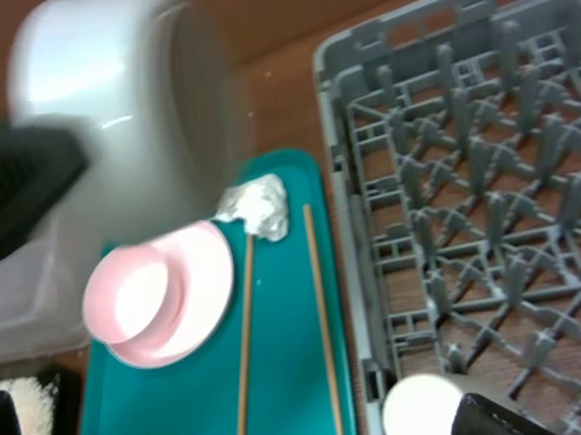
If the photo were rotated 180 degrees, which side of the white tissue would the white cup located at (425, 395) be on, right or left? Left.
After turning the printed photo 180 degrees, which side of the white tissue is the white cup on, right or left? Left.
